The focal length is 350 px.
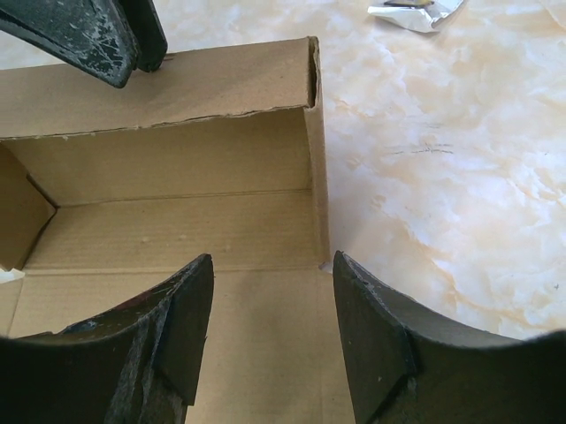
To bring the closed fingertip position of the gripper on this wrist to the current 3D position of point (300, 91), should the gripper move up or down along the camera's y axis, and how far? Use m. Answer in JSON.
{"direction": "up", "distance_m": 0.062}

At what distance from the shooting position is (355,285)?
4.32 inches

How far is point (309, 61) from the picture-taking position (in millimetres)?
126

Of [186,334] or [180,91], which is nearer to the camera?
[186,334]

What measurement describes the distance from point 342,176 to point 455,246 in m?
0.073

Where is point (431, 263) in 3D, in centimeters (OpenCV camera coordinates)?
(7.7, 2.5, 18.0)

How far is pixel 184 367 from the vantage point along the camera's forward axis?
0.100 m

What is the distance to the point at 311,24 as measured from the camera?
269mm

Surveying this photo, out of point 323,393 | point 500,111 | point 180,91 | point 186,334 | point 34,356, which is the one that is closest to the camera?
point 34,356

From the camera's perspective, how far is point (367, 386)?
0.312 feet

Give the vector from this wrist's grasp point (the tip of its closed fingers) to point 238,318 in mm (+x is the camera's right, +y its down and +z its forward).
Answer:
(-19, 33, 30)

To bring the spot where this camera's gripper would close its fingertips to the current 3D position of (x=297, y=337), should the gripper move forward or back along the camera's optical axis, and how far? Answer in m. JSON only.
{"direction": "forward", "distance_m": 0.022}

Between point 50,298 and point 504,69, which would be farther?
point 504,69

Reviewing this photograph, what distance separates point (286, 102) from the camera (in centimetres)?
11.4

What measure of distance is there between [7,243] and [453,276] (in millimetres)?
238

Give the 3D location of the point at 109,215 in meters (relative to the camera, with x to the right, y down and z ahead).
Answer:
(-0.109, 0.001, 0.216)

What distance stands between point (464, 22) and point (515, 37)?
0.035 metres

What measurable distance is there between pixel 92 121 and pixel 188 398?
10.1 centimetres

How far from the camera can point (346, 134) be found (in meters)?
0.221

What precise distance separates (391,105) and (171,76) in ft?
0.484

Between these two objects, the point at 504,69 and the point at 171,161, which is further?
the point at 504,69

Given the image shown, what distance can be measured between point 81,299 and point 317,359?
13.6 cm

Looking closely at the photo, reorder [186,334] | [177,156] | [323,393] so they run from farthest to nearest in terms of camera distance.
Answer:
1. [177,156]
2. [323,393]
3. [186,334]

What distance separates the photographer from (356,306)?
0.107 meters

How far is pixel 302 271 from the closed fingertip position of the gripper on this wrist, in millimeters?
40

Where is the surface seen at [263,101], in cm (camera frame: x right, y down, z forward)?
(-0.7, -3.8, 11.7)

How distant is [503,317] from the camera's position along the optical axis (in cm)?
16.4
